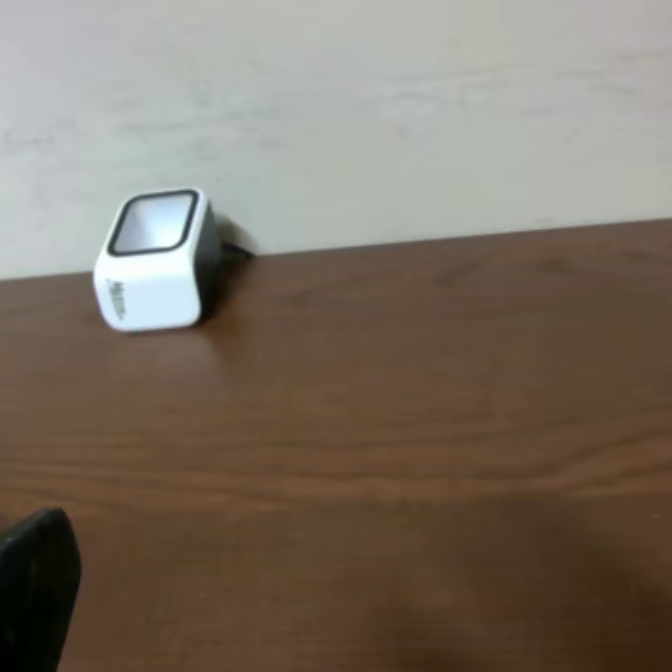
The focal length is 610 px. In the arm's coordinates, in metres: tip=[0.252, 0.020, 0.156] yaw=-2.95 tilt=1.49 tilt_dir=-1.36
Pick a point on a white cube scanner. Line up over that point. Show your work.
White cube scanner: at (157, 271)
Spot straight below the gripper: below the image
Offset right in the image ≈ -0.187 m
Offset up in the image ≈ 0.369 m
Image right, in the arm's axes = (cos(yaw), sin(yaw)) = (cos(-2.95), sin(-2.95)) = (-0.982, -0.190)
Image up, in the arm's axes = (-sin(yaw), cos(yaw)) = (0.190, -0.982)
Move = offset right · image right + offset up · image up = -0.187 · (-0.982, -0.190) + 0.369 · (0.190, -0.982) = (0.254, -0.327) m
Goal = tip + move = (0.252, 0.020) + (0.254, -0.327) = (0.506, -0.307) m
Distance to move = √(0.254² + (-0.327)²) = 0.414 m
Lined up before the move (within 0.02 m)? 0.414 ≥ 0.02, so no
